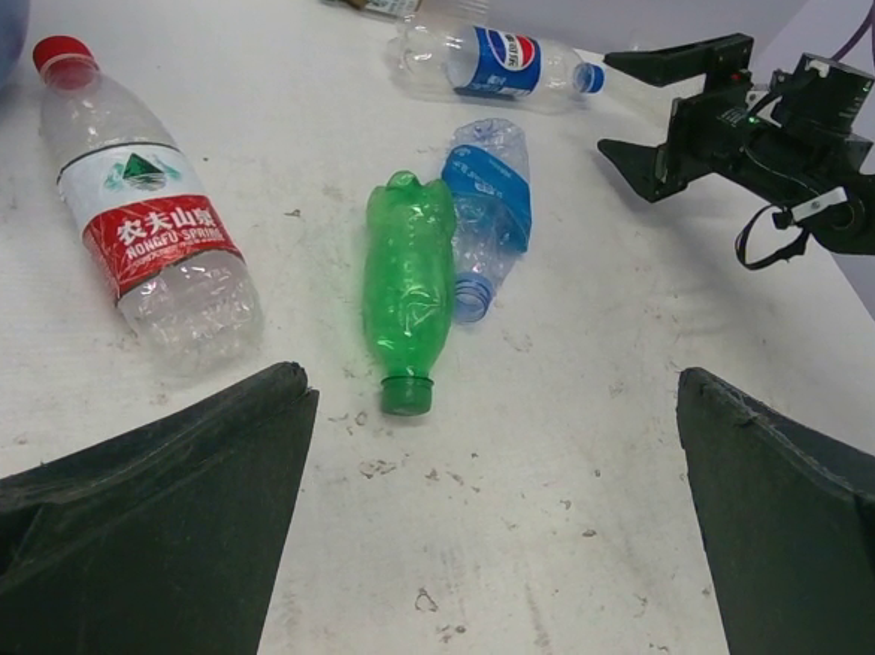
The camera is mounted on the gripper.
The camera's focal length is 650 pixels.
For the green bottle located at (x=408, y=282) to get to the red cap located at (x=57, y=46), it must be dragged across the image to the left.
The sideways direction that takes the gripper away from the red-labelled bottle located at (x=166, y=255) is right.
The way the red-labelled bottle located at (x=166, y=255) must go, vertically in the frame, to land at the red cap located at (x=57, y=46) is up.
